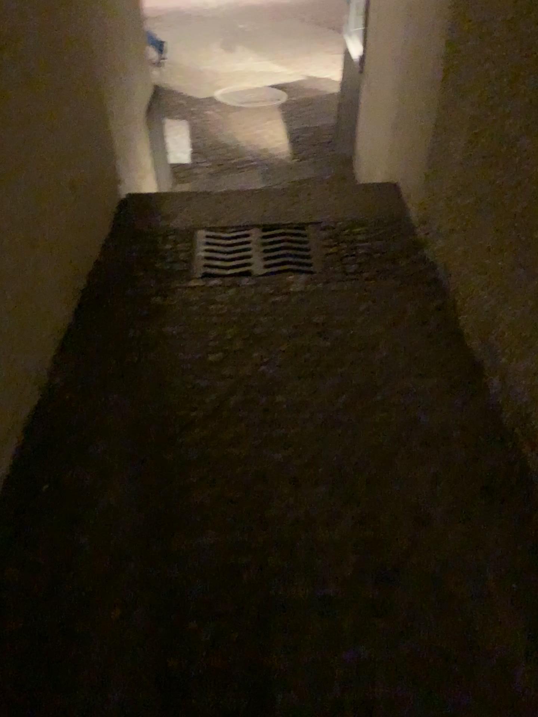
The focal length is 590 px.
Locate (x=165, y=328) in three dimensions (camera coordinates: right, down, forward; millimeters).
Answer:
(-349, -79, 2018)

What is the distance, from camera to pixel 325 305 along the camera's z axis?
211 centimetres

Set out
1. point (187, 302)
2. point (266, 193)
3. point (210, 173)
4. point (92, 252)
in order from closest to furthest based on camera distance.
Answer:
point (187, 302)
point (92, 252)
point (266, 193)
point (210, 173)

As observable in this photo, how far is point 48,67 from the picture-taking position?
6.40 feet

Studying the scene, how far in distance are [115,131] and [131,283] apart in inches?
38.8

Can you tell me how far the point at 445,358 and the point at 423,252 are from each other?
0.58 metres

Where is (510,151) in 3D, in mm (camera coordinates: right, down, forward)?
(588, -485, 1438)

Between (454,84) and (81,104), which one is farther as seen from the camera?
(81,104)

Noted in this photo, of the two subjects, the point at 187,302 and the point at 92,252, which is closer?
the point at 187,302

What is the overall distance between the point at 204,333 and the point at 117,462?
0.58 m

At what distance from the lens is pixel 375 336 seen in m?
1.96

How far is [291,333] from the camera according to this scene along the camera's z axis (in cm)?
199

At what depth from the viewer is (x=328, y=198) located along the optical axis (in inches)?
108

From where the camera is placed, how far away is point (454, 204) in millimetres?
1815

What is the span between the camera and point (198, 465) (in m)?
1.56

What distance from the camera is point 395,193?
8.73 ft

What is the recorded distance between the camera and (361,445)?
1604 millimetres

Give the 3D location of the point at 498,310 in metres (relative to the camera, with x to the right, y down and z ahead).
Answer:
(0.60, -0.10, 1.55)

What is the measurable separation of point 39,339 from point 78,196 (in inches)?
26.6

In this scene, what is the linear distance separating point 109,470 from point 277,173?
3171 millimetres

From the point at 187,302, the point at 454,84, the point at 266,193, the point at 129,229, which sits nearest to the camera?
the point at 454,84

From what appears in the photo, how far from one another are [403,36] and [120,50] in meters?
1.46

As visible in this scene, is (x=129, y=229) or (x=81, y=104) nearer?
(x=81, y=104)
